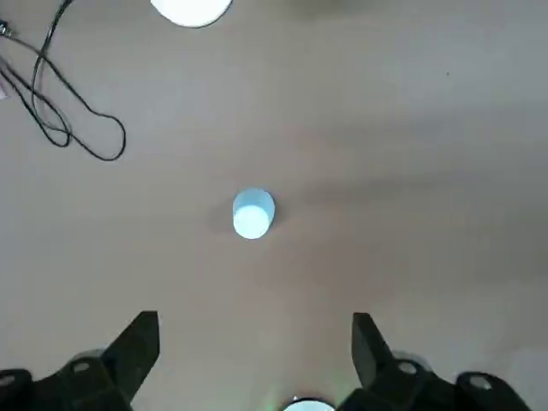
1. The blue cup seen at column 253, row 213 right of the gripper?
nope
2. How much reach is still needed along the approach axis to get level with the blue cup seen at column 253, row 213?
roughly 369 millimetres
